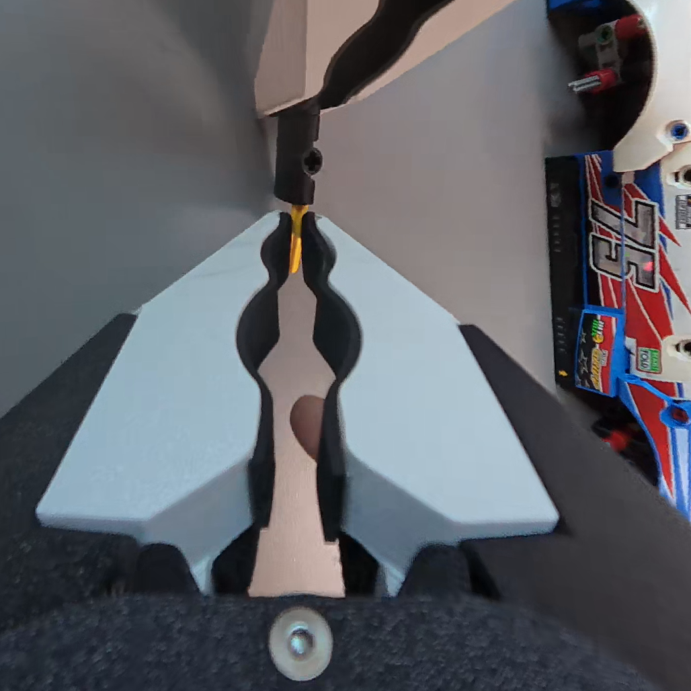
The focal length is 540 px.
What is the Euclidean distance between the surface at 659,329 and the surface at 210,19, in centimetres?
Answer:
19.3
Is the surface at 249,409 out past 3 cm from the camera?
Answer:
Yes.
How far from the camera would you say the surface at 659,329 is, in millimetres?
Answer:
217
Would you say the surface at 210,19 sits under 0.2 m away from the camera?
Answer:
Yes.
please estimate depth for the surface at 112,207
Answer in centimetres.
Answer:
12.8
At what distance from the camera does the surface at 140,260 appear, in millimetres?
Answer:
135
